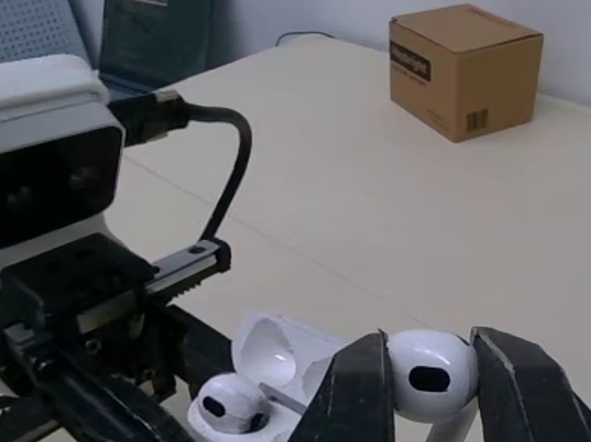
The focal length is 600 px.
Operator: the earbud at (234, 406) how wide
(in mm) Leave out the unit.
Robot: 17
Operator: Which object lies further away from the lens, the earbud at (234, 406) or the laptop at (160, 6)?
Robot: laptop
